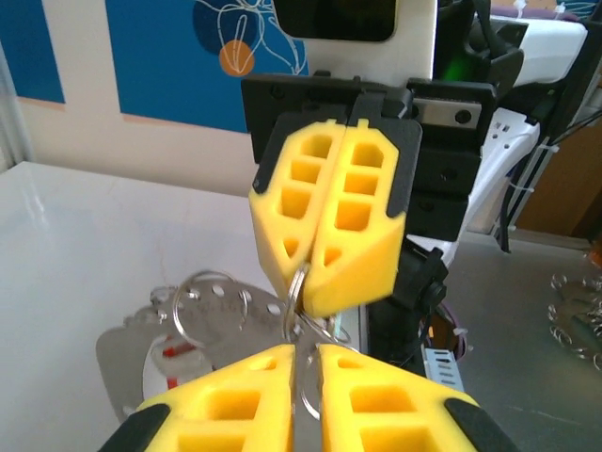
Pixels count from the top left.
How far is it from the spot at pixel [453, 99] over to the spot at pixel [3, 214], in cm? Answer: 74.2 cm.
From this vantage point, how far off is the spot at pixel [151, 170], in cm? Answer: 78.1 cm.
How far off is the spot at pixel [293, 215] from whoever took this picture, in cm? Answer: 12.3 cm.
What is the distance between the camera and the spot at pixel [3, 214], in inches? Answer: 24.5 in.
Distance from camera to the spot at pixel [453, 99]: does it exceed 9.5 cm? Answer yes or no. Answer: Yes.
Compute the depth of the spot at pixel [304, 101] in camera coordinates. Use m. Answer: 0.147 m.
